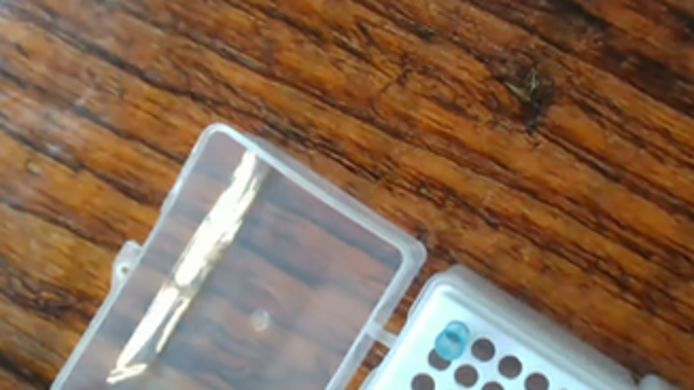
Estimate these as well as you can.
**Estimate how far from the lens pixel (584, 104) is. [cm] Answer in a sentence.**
From the look of it, pixel (584, 104) is 35 centimetres from the camera.

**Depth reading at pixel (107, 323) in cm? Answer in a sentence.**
Pixel (107, 323) has a depth from the camera of 39 centimetres.

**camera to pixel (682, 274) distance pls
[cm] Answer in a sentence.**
Seen from the camera, pixel (682, 274) lies at a depth of 35 centimetres.

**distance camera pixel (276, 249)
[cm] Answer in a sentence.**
The camera is separated from pixel (276, 249) by 38 centimetres.

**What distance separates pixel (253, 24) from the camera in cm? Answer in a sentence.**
The depth at pixel (253, 24) is 38 centimetres.

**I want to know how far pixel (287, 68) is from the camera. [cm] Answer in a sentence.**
Pixel (287, 68) is at a depth of 38 centimetres.

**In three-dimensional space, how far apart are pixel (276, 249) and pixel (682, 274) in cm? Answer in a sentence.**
The distance of pixel (276, 249) from pixel (682, 274) is about 16 centimetres.

